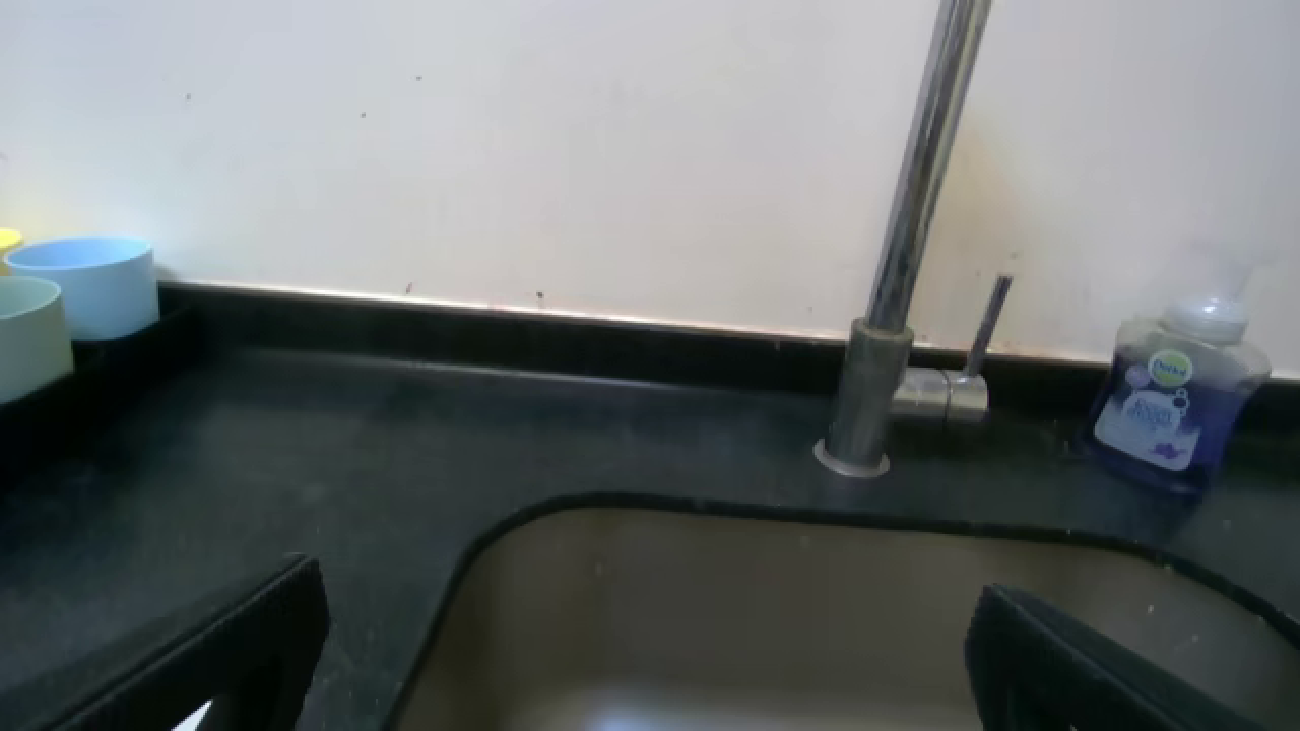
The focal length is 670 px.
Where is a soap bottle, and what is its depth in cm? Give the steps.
Position in the image: (1185, 378)
Edge pixels: (1128, 475), (1223, 298)
Apparent span = √((1223 − 1128)² + (475 − 298)²) = 201 px
Physical span ≈ 12.2 cm
Distance = focal length × physical span ÷ apparent span = 670 × 12.2 ÷ 201 = 40.7 cm
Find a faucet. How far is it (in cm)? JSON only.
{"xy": [886, 388], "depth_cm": 40.2}
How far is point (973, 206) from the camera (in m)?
0.461
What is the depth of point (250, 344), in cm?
50.7
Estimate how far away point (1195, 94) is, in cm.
42.5
